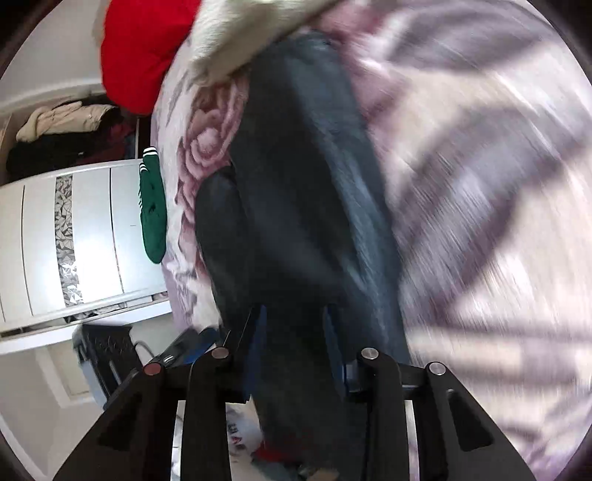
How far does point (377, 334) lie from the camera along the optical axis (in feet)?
0.393

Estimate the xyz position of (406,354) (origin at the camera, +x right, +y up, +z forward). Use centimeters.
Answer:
(7.1, -6.7, 12.3)

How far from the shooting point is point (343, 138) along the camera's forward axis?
0.393 ft

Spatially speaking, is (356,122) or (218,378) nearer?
(218,378)

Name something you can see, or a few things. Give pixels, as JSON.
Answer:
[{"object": "green garment", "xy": [152, 218]}]

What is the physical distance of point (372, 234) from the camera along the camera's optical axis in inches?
4.74

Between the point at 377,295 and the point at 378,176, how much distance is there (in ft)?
0.223

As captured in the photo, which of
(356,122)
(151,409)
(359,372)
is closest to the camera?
(151,409)

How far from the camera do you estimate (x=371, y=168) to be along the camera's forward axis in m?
0.119

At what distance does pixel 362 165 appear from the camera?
0.391 ft

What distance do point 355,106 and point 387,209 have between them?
0.224 ft

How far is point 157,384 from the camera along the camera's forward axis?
2.37 inches

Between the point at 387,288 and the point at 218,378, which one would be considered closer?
the point at 218,378

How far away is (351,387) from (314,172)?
0.369ft

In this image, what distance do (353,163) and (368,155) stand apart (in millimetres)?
11

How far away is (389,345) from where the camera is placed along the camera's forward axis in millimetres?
119

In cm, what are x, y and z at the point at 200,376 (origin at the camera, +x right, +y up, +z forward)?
(-3.4, -4.5, 6.7)

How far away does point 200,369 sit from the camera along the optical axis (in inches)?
2.76
